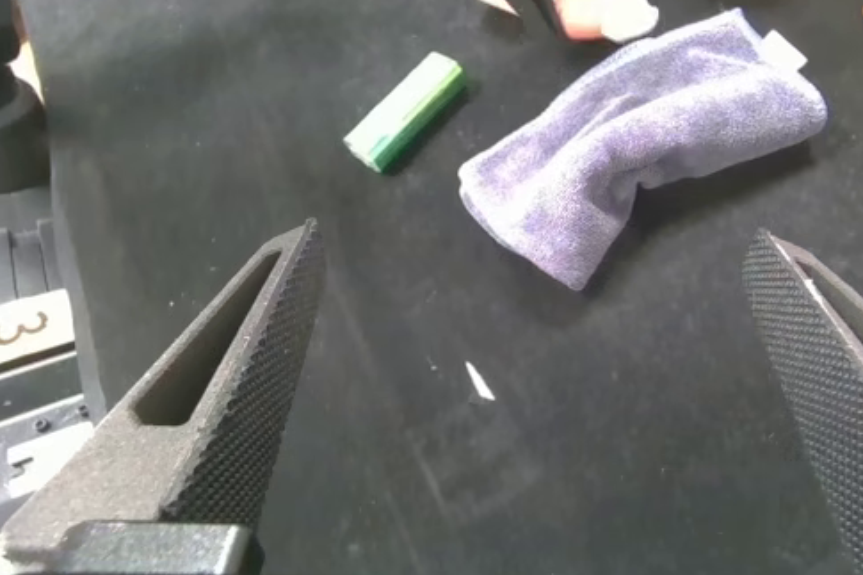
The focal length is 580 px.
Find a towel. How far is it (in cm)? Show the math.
Location: (648, 136)
Opposite edges: (495, 239), (774, 54)
Size in pixels = sqrt((774 - 495)**2 + (239 - 54)**2) = 335 px
True size ~ 16.5 cm
Depth = focal length * true size / size in pixels = 580 * 16.5 / 335 = 28.6 cm
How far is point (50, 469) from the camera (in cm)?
36.4
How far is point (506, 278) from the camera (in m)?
0.298
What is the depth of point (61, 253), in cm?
39.9
